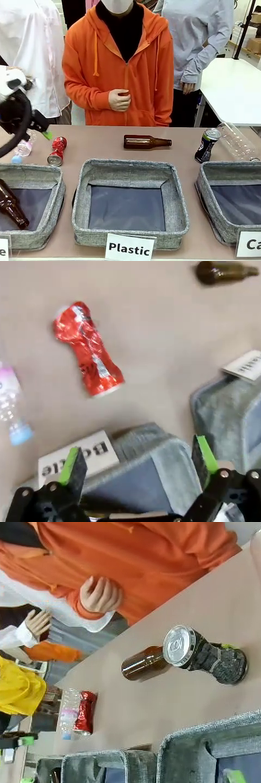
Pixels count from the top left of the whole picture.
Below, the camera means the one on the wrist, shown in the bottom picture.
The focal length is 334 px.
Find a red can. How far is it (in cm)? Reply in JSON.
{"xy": [85, 711], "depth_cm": 96.1}
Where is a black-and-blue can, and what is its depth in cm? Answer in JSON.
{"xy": [206, 656], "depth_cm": 45.2}
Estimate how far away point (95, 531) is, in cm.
65.8
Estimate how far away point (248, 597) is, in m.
0.518
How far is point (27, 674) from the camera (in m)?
2.748
